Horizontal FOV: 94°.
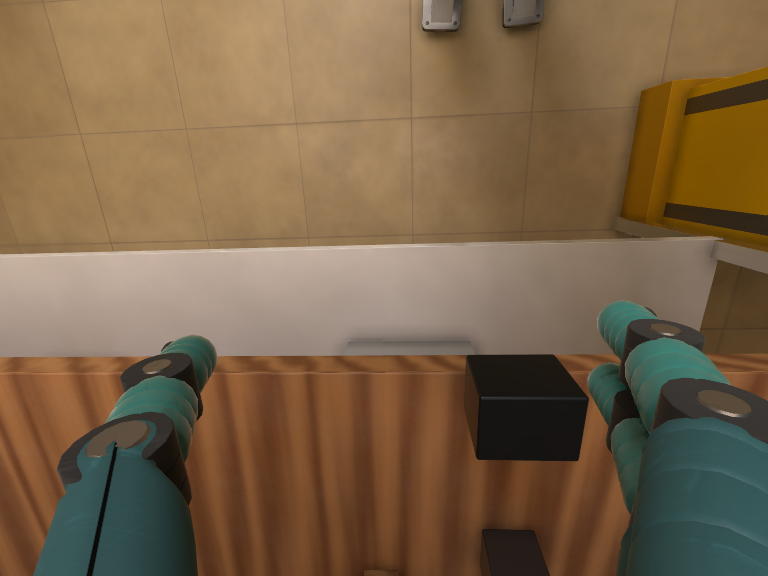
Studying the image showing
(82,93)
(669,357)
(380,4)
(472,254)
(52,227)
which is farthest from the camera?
(52,227)

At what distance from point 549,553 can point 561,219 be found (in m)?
0.937

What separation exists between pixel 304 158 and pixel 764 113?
1023 millimetres

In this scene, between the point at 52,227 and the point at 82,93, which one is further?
the point at 52,227

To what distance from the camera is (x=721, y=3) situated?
2.891 feet

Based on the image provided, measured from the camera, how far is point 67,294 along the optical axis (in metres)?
0.832

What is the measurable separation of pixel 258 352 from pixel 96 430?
818 mm

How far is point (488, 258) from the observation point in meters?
0.748

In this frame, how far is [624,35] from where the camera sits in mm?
913

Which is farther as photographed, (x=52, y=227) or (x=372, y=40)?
(x=52, y=227)

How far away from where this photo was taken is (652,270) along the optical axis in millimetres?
736

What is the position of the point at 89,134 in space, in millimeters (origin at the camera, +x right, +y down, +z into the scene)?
(-882, -460, 1068)

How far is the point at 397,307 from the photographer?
794 mm

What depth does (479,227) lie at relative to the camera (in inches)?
42.83

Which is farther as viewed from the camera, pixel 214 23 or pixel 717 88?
pixel 214 23

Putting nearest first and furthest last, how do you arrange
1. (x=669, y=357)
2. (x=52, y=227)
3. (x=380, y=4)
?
(x=669, y=357) < (x=380, y=4) < (x=52, y=227)

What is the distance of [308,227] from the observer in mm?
1118

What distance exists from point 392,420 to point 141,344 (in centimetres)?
81.9

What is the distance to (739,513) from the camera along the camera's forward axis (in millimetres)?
43

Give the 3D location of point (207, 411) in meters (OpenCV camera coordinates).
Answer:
(-0.153, 0.107, 0.310)

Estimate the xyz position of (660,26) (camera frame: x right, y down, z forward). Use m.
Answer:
(0.701, -0.663, 0.903)

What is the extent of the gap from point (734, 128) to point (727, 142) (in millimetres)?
27

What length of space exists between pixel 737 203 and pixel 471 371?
2.807 feet
